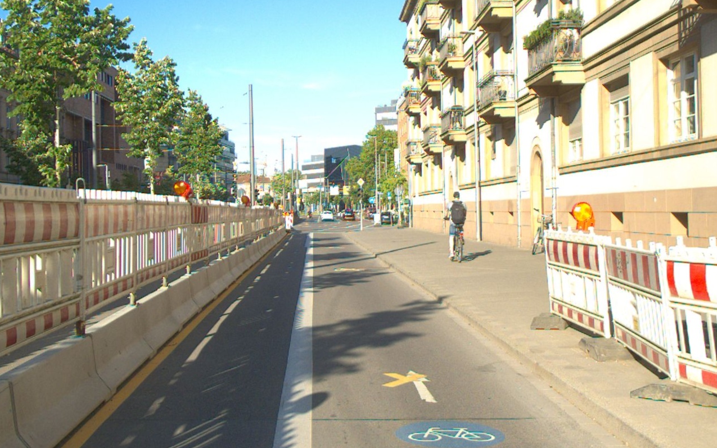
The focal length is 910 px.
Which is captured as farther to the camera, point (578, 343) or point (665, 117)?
point (665, 117)

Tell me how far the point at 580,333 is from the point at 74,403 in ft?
18.9

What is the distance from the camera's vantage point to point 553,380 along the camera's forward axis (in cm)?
799

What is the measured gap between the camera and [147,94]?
26563mm

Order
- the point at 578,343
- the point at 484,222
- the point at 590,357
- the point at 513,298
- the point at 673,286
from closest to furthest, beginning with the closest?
the point at 673,286, the point at 590,357, the point at 578,343, the point at 513,298, the point at 484,222

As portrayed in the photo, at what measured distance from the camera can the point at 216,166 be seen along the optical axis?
121 ft

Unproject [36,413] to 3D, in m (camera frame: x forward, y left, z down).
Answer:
(5.53, 1.96, 1.10)

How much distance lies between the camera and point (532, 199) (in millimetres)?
28723

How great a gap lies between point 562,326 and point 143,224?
4871 mm

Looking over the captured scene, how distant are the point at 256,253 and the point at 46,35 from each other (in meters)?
11.3

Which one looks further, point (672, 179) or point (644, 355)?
point (672, 179)

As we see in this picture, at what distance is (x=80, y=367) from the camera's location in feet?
21.8

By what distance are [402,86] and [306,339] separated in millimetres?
51797

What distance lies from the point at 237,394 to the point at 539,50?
1868 cm

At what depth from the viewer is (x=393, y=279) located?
1933 cm

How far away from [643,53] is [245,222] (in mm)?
11052

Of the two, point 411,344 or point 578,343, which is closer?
point 578,343

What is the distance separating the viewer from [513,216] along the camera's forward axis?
3217 cm

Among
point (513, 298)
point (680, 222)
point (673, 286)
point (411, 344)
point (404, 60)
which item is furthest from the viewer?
point (404, 60)

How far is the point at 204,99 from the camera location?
36849 mm

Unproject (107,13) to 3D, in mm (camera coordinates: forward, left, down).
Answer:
(17639, 4931, -3939)

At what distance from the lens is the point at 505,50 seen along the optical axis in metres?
32.7

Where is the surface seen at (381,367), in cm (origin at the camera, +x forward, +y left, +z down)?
(858, -21, 129)
